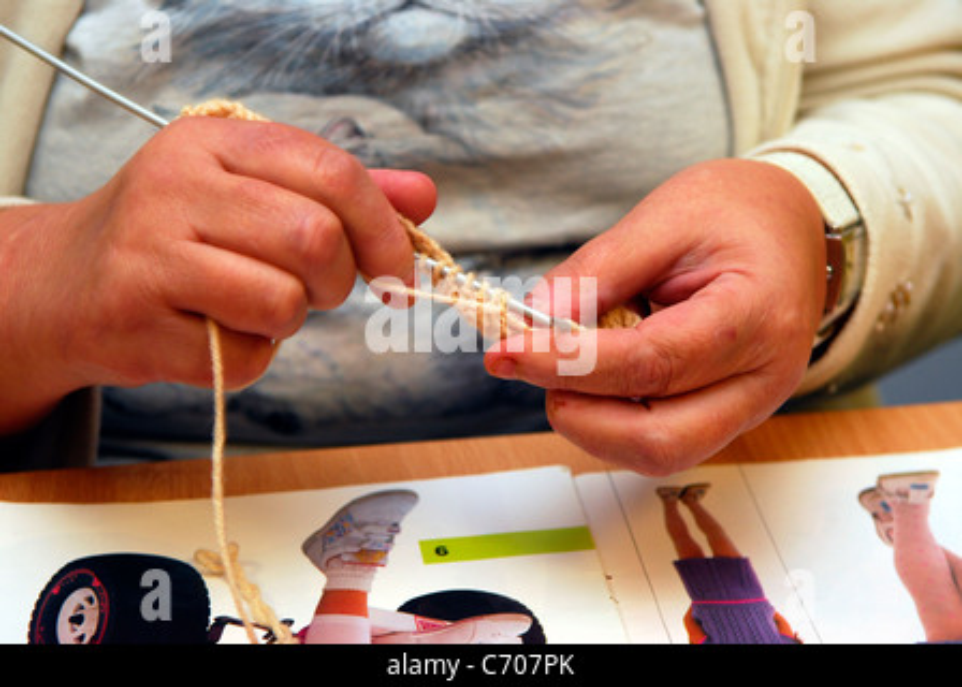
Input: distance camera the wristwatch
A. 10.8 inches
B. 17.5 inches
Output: B.
